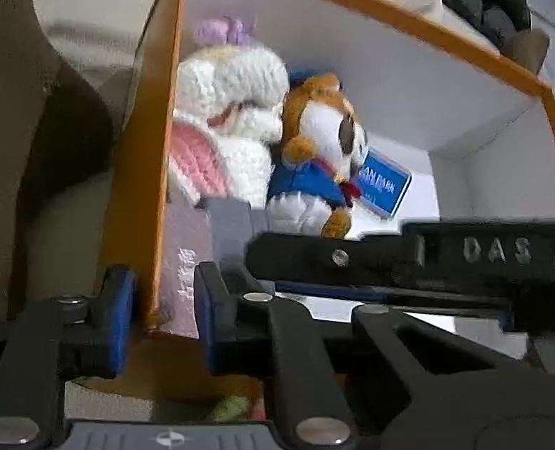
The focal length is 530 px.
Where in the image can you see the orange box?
(145, 130)

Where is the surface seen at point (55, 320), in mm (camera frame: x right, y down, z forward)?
(-39, 18, 88)

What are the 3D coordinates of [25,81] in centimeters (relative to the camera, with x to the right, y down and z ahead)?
(-13.9, -7.9, 26.3)

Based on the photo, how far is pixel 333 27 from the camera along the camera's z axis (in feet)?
1.024

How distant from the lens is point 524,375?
2.94 inches

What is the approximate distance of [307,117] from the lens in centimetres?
30.4

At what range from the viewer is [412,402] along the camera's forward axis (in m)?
0.071

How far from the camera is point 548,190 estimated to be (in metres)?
0.359

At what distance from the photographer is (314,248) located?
0.183m

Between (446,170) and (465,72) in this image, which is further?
(446,170)

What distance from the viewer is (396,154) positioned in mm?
418

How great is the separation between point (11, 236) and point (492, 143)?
0.372 metres

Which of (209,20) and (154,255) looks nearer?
(154,255)

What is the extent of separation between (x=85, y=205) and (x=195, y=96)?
0.310ft

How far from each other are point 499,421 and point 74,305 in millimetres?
80

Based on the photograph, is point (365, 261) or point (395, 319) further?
point (365, 261)

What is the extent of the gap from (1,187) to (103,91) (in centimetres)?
11.4

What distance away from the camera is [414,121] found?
40.1 centimetres
